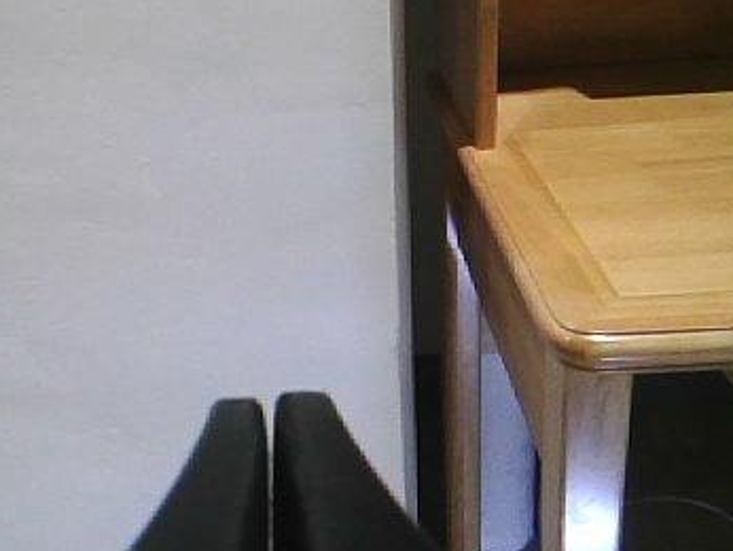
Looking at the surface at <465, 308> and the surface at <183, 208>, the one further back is the surface at <465, 308>.
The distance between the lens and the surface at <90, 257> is 33.7 inches.
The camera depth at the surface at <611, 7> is 39.7 inches.
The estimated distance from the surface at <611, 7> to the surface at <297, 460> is 38.4 inches.
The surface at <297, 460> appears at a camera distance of 4.1 inches.
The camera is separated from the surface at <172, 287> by 34.3 inches.
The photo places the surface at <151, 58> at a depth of 30.9 inches.
